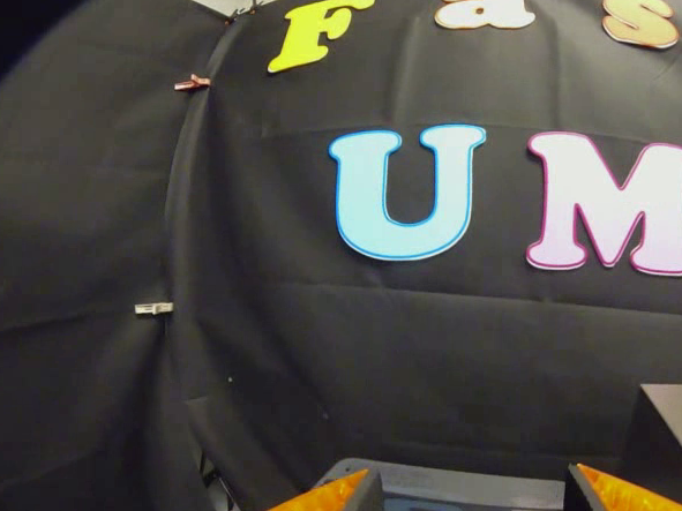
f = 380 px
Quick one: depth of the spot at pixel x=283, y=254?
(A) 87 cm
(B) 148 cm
(A) 87 cm
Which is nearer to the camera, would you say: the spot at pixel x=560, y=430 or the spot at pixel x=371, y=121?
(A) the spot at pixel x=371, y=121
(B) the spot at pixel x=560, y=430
(B) the spot at pixel x=560, y=430
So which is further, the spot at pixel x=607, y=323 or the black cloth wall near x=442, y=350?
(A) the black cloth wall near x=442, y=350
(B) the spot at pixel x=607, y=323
(A) the black cloth wall near x=442, y=350
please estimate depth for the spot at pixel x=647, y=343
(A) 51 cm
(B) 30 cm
(A) 51 cm
